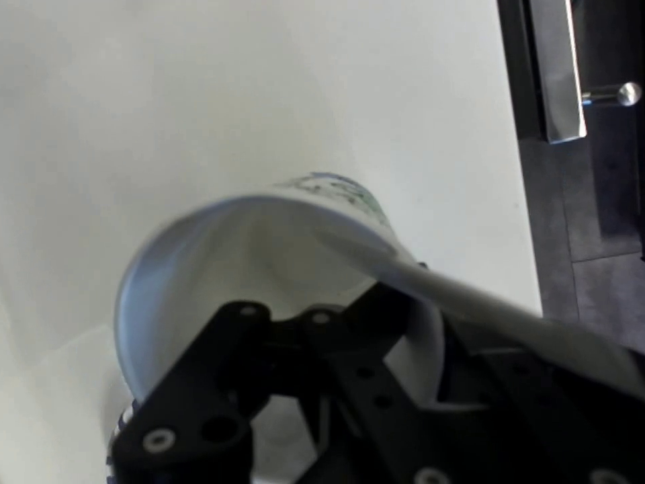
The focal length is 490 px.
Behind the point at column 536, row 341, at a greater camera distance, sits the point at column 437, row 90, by 10.5 centimeters.
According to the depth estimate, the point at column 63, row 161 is 26.1 centimeters from the camera.
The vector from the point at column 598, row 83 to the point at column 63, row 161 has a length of 103.8 centimeters.
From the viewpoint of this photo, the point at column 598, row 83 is 99.4 centimeters away.
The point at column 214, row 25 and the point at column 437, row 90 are 10.8 centimeters apart.
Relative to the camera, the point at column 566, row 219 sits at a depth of 103.9 centimeters.
